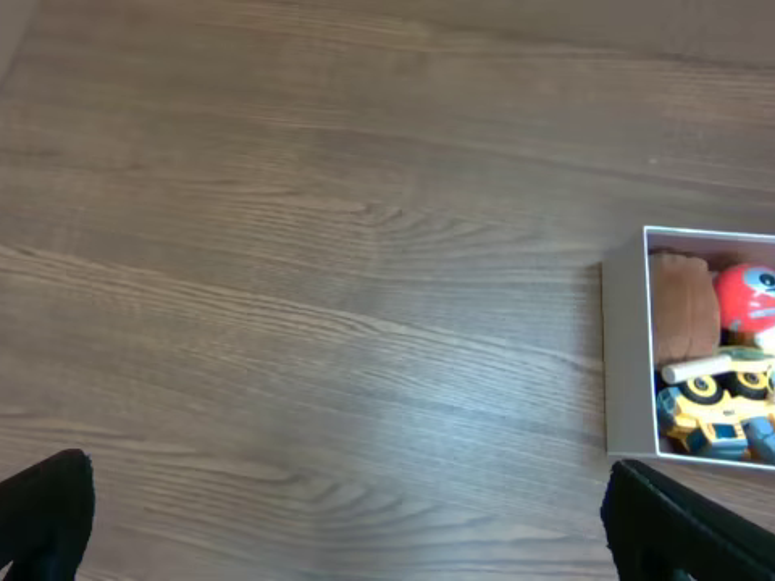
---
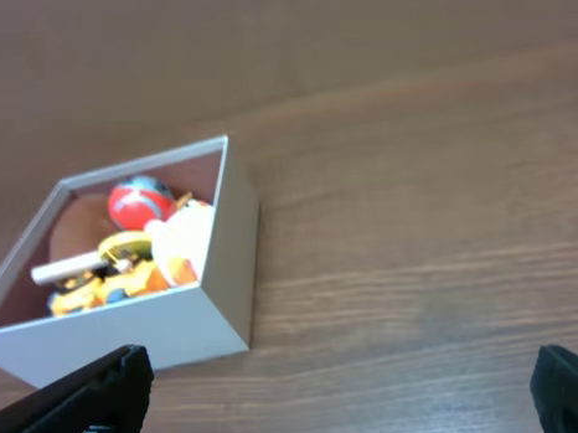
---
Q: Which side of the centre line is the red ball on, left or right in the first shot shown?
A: Right
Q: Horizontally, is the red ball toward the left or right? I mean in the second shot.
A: Left
